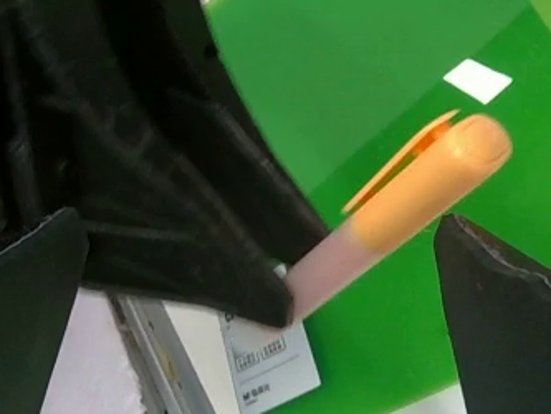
how far is the hand from the marker at the finger tips
=> 37 millimeters
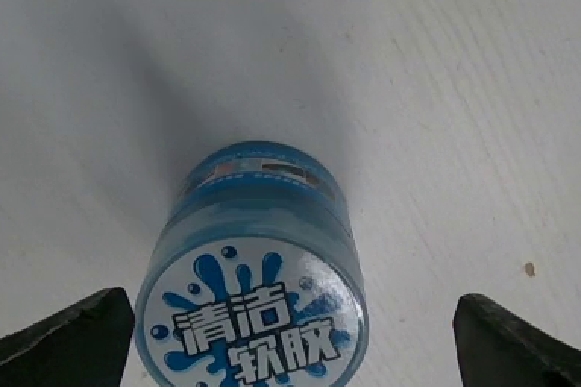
how far is the hand from the blue gel jar near (252, 331) at the finger tips
=> 19 millimeters
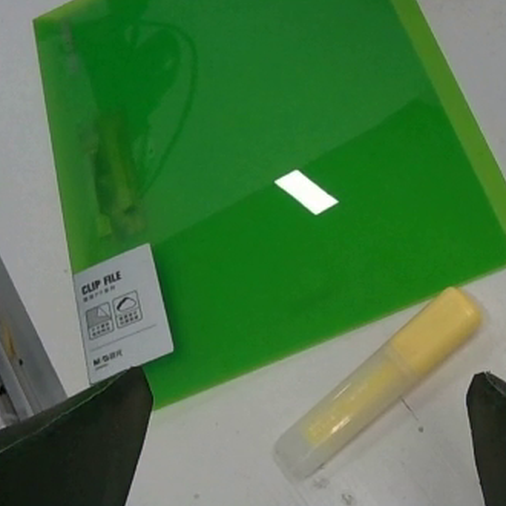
how far is the hand from the green clip file at the finger tips
=> 231 millimeters
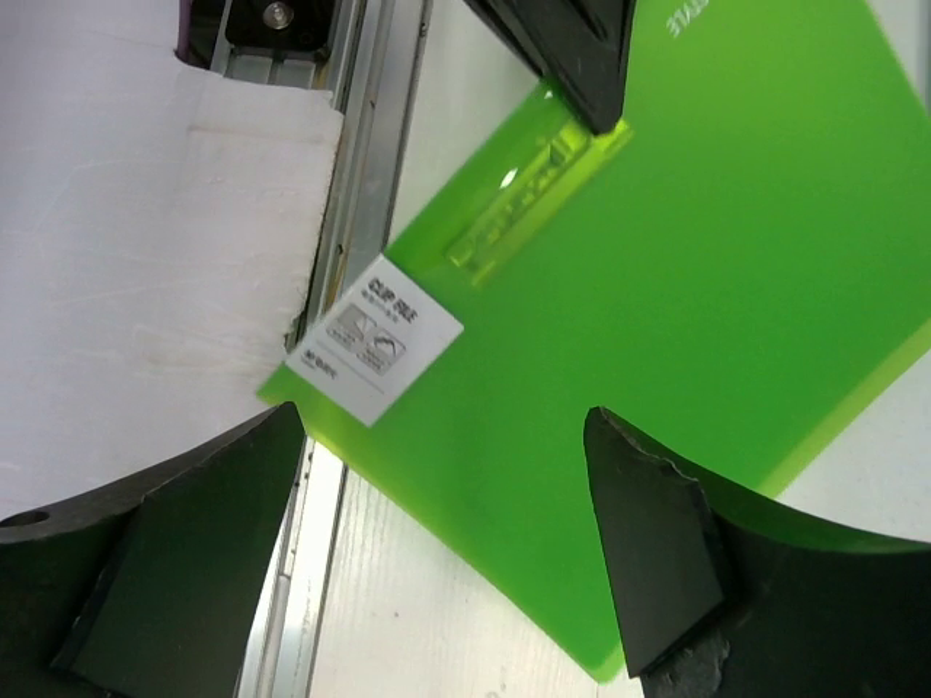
how far is the hand from the folder near (698, 262) at the finger tips
=> 195 millimeters
